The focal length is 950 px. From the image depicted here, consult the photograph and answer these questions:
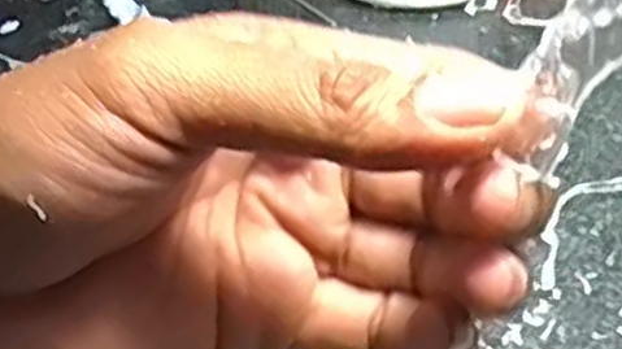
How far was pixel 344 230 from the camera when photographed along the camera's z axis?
21.8 centimetres

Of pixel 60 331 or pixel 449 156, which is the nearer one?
pixel 449 156

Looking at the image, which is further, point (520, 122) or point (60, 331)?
point (60, 331)

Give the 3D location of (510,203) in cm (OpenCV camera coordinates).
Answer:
(3.3, 0.5, 16.9)

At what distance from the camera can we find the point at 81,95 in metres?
0.167

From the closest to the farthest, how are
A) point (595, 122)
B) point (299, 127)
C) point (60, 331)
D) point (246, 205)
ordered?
point (299, 127), point (60, 331), point (246, 205), point (595, 122)

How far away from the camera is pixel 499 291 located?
0.571 ft

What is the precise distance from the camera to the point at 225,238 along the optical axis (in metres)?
0.213

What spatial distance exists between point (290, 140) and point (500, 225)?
39 millimetres

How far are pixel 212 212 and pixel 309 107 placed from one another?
5.2 centimetres

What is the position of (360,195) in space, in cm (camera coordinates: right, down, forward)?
(1.1, 0.5, 21.7)

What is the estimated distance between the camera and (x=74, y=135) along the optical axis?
0.547 ft

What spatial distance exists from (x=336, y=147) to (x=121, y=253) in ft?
0.188

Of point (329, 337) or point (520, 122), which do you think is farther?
point (329, 337)

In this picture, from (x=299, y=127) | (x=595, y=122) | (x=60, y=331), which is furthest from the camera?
(x=595, y=122)

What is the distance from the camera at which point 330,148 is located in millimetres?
171

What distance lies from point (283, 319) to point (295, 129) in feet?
0.193

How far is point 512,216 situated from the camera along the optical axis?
17.0 cm

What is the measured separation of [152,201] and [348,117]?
0.041 m

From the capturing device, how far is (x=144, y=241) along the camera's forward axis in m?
0.202

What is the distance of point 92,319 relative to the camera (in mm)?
195

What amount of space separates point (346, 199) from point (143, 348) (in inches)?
2.20

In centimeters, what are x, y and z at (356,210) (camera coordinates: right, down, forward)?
(1.0, 0.8, 21.9)
